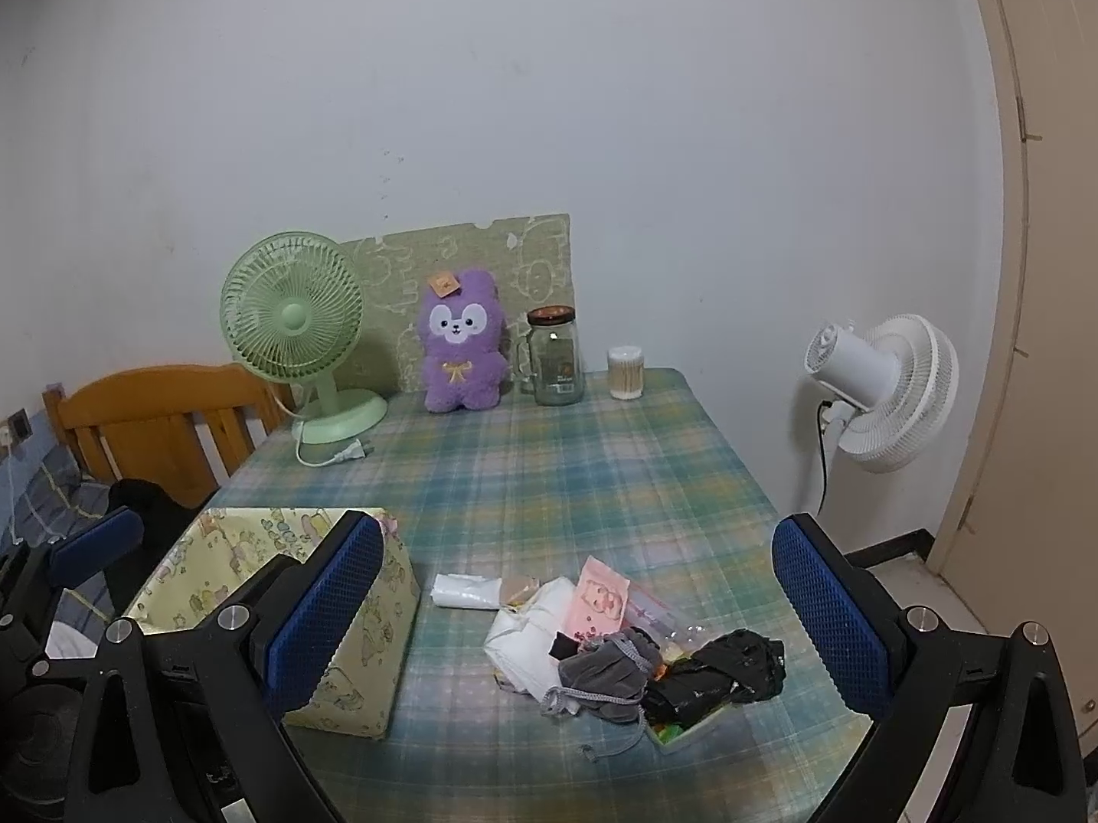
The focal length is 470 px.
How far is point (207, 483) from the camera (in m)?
0.822
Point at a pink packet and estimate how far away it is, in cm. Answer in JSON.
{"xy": [595, 613], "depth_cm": 29.5}
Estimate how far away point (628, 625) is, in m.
0.311
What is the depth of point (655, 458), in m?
0.561
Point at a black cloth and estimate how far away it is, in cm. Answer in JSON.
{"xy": [740, 669], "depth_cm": 23.1}
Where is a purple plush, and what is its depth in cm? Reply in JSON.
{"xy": [459, 327], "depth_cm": 70.2}
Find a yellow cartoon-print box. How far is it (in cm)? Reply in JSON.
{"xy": [225, 544], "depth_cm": 32.7}
